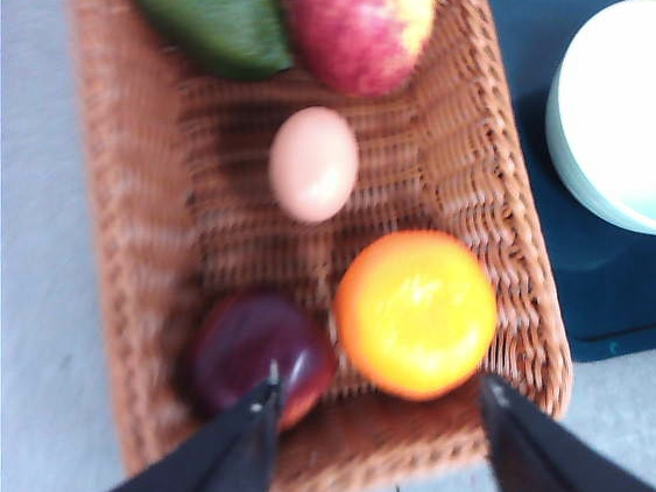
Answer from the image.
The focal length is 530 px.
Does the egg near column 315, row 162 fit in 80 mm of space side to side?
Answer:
Yep
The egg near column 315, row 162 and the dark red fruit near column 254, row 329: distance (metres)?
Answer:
approx 0.088 m
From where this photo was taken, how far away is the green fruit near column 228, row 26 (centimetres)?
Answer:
I'd say 25.4 cm.
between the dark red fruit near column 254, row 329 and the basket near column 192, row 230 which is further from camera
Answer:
The basket is the more distant one.
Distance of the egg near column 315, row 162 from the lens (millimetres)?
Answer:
Maybe 257 mm.
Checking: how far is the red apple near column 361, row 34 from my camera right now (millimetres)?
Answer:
It's about 249 mm away.
